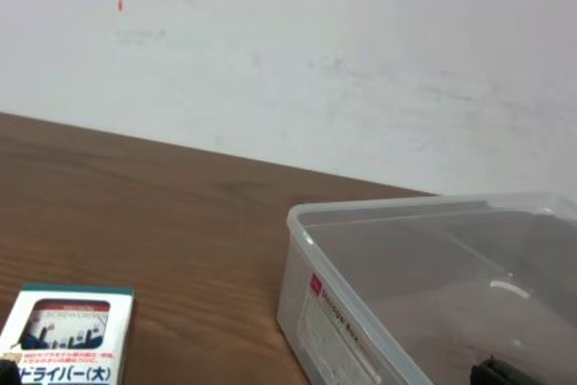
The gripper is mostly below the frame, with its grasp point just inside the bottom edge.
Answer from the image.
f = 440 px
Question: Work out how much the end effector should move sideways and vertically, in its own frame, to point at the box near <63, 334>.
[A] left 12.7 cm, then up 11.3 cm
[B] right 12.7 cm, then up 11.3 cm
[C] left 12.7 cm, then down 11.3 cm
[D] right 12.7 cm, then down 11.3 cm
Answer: [C]

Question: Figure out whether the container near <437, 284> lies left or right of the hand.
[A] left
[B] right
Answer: [B]

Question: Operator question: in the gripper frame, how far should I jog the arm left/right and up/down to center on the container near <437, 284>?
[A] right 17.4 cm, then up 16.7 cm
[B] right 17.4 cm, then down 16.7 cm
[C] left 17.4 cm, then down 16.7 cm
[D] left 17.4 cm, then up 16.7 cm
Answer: [B]

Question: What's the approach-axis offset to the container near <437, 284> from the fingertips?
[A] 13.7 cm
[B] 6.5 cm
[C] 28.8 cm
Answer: [C]

